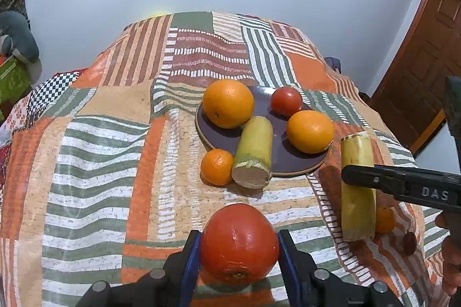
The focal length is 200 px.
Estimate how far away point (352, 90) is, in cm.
48.6
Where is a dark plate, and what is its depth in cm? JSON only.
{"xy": [286, 163], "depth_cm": 23.8}
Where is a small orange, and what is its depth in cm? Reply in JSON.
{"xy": [216, 166], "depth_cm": 19.5}
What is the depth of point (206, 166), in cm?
19.8
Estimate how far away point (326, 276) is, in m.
0.073
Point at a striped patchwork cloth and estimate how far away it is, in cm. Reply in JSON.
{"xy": [107, 168], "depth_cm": 19.8}
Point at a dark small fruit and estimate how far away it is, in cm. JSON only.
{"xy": [409, 242], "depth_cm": 16.8}
